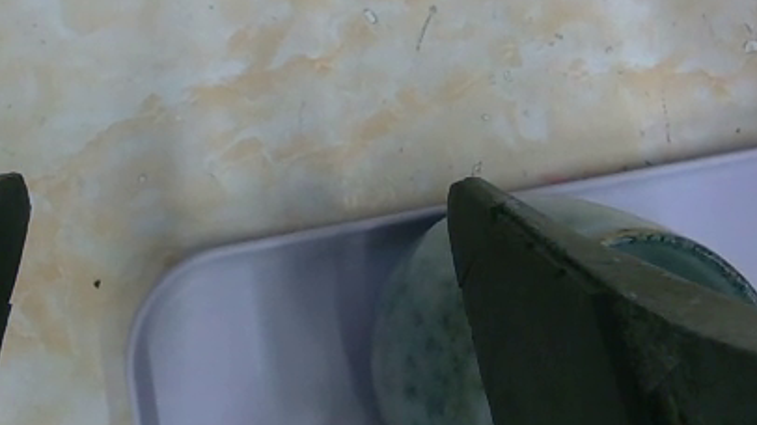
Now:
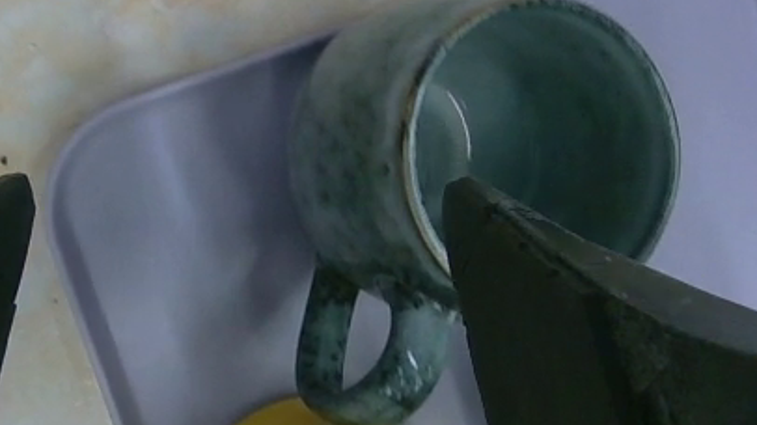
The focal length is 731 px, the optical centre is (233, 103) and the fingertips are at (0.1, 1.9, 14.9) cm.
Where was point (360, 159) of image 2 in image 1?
[457, 365]
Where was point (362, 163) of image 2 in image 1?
[458, 369]
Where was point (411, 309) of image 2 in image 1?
out of view
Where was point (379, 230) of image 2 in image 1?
out of view
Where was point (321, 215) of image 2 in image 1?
[403, 406]
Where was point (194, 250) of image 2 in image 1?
[264, 407]
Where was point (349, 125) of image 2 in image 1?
[449, 327]
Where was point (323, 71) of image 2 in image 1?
[425, 259]
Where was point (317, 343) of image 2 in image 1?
out of view
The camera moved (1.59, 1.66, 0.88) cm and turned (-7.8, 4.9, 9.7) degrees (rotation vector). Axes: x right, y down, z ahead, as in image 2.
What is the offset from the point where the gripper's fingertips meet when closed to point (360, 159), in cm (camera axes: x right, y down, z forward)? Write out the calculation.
Same point in image 1: (457, 365)
Lens distortion: small
With the camera's turn undone = (457, 365) rotated by (7.8, -4.9, -9.7) degrees = (414, 220)
Parallax in y = 220 - 159 = 61 px
Pixels from centre = 220 - 103 = 117 px
Depth = (focal length * move down - pixels from centre * move ahead) / parallax = (731 * 1.66 - 117 * 0.88) / 61 = (1213.46 - 102.96) / 61 = 1110.5 / 61 = 18.2 cm
Right of the camera = (x - centre x) * depth / focal length = (360 - 233) * 18.2 / 731 = 3.2 cm
Down from the camera = (y - centre y) * depth / focal length = (159 - 103) * 18.2 / 731 = 1.4 cm
From the fingertips = (right, down, depth) - fingertips = (3.2, 1.4, 18.2) - (0.1, 1.9, 14.9) = (3.1, -0.5, 3.3) cm
Between the fingers? no
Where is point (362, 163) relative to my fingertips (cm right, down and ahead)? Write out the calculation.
Same point in image 1: (458, 369)
Lens distortion: small
With the camera's turn undone = (458, 369) rotated by (7.8, -4.9, -9.7) degrees = (416, 223)
Parallax in y = 223 - 163 = 60 px
Pixels from centre = 223 - 103 = 120 px
Depth = (focal length * move down - pixels from centre * move ahead) / parallax = (731 * 1.66 - 120 * 0.88) / 60 = (1213.46 - 105.6) / 60 = 1107.86 / 60 = 18.5 cm
Right of the camera = (x - centre x) * depth / focal length = (362 - 233) * 18.5 / 731 = 3.3 cm
Down from the camera = (y - centre y) * depth / focal length = (163 - 103) * 18.5 / 731 = 1.5 cm
From the fingertips = (right, down, depth) - fingertips = (3.3, 1.5, 18.5) - (0.1, 1.9, 14.9) = (3.2, -0.4, 3.6) cm
Between the fingers? no
